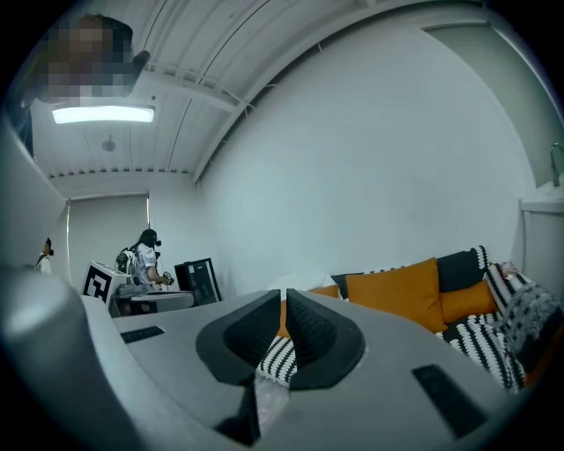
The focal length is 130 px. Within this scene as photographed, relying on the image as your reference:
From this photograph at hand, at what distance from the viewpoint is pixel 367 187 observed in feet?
2.579

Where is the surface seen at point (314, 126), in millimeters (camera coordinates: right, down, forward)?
(274, -846, 982)

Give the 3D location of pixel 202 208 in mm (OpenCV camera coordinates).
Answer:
(-1766, -356, 2678)

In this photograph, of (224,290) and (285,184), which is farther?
(224,290)

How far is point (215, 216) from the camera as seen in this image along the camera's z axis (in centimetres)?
224.5

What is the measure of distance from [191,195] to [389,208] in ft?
10.887

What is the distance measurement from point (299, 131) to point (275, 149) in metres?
0.308

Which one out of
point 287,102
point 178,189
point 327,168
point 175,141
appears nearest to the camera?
point 327,168

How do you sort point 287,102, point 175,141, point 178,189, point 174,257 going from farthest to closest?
point 178,189, point 174,257, point 175,141, point 287,102

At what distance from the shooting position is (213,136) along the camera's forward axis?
1919 millimetres

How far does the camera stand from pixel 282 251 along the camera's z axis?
4.217 feet

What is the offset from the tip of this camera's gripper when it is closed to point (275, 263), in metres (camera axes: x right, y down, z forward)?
(-0.065, 0.359, 1.252)

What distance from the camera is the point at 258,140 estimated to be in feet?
4.688

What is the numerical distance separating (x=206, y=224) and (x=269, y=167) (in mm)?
1996

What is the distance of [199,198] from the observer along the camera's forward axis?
2.689 metres

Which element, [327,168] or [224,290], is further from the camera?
[224,290]

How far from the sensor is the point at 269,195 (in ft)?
4.466

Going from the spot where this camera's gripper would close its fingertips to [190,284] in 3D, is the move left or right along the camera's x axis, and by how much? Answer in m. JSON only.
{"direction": "left", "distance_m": 1.275}

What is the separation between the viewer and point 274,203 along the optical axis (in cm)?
131.7

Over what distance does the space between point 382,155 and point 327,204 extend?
52.1 centimetres

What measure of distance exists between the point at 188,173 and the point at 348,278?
11.545 ft

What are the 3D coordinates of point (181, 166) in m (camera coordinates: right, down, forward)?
(-2.142, -1.239, 2.295)

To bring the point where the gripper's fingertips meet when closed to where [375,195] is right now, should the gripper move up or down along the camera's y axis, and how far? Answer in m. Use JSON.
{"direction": "up", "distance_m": 0.244}

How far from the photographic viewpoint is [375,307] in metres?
0.559

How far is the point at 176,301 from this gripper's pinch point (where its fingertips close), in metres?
0.182

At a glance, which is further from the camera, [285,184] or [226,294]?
[226,294]

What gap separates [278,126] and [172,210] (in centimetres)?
249.2
